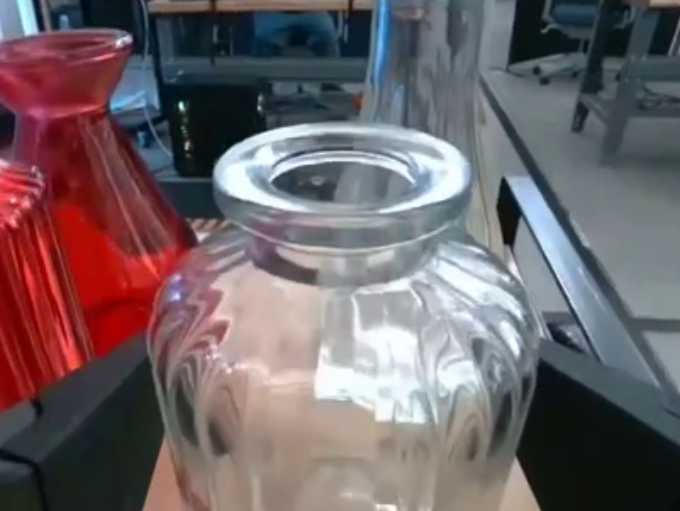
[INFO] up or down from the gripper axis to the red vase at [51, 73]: Up.
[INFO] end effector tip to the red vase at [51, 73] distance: 10.0 cm.
